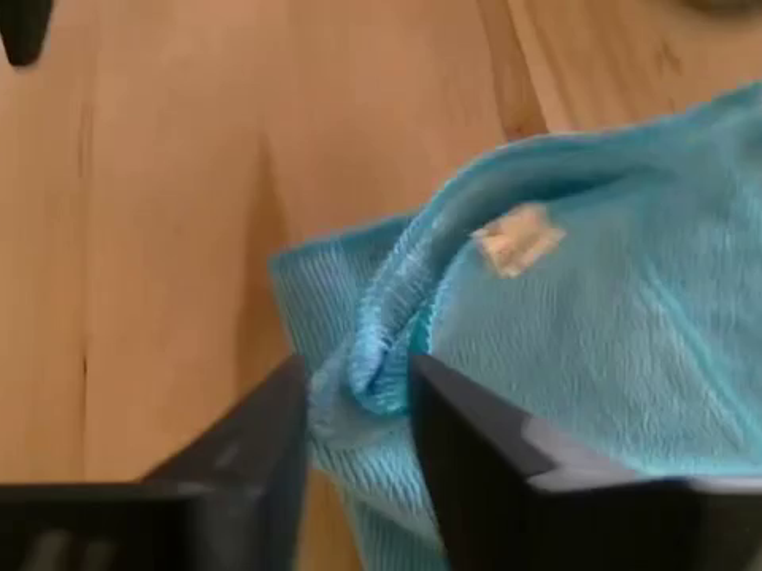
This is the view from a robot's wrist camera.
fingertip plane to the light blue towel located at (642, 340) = 4.6 centimetres
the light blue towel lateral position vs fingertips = right by 9.1 centimetres
